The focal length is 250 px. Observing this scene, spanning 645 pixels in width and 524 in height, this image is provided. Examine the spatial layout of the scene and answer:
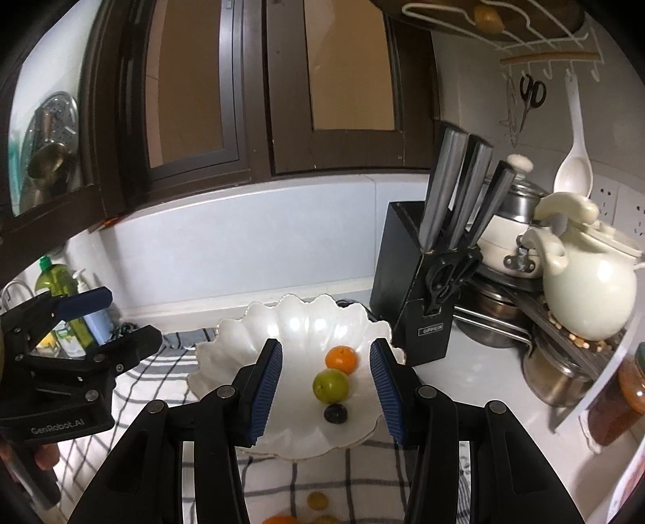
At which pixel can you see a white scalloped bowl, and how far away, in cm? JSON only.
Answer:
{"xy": [298, 327], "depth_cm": 41.6}

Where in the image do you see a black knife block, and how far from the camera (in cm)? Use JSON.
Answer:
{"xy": [407, 282], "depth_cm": 29.2}

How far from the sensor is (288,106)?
14.73 inches

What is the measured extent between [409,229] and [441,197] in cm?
7.5

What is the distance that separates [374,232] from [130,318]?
56.0cm

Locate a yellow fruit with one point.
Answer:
[317,501]

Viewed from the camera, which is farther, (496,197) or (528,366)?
(528,366)

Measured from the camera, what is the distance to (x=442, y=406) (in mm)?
67

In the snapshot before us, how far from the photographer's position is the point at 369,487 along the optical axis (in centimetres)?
19.8

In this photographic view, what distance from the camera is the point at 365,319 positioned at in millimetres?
380

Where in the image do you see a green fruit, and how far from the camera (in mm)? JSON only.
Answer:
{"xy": [331, 386], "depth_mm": 286}

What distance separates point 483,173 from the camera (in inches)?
7.28

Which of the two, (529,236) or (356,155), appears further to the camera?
(356,155)

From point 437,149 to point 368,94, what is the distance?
1.121ft

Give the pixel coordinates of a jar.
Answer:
(629, 387)

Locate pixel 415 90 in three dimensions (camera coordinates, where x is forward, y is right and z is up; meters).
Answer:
(0.385, 0.186, 0.391)

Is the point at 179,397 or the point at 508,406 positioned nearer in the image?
the point at 508,406

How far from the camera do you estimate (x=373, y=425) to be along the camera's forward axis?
215 mm

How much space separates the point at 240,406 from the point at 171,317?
474 millimetres

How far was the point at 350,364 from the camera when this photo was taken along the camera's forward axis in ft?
1.096

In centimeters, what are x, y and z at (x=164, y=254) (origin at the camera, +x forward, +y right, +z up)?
(39.8, -30.5, 4.3)

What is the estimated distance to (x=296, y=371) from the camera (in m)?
0.360

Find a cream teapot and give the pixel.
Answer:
(585, 290)
